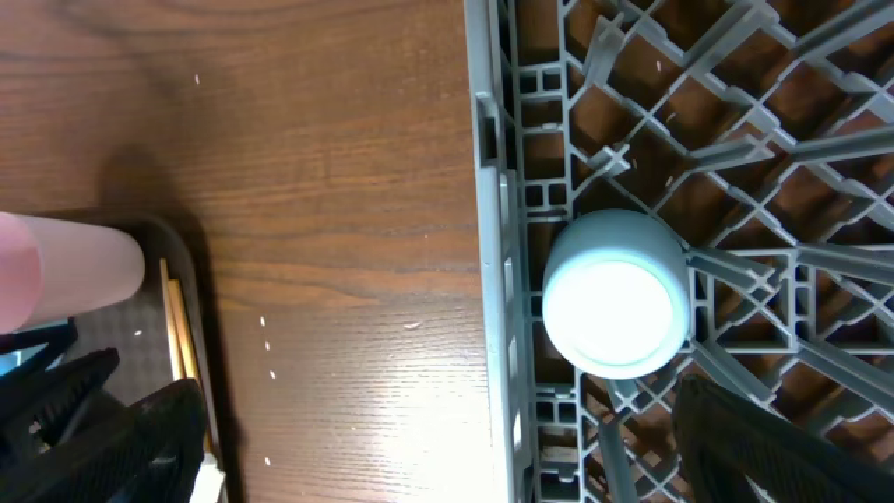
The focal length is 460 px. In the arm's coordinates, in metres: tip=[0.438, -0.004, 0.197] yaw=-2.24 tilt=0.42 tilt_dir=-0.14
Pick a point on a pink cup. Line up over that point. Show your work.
Pink cup: at (73, 264)
Spot straight below the gripper: (496, 314)
Offset right in the picture ≈ -0.277 m
Offset up in the picture ≈ 0.009 m
Picture right, in the arm's axes = (cos(yaw), sin(yaw)) = (cos(-2.24), sin(-2.24)) = (-0.620, -0.784)
Picture up, in the arm's axes = (-sin(yaw), cos(yaw)) = (0.784, -0.620)
Move = offset right · picture right + offset up · picture up = -0.277 · (-0.620, -0.784) + 0.009 · (0.784, -0.620) = (0.179, 0.212) m
Goal = tip + move = (0.438, -0.004) + (0.179, 0.212) = (0.617, 0.208) m
Distance to move = √(0.179² + 0.212²) = 0.277 m
Lined up to begin with (within 0.02 m)? 0.277 ≥ 0.02, so no
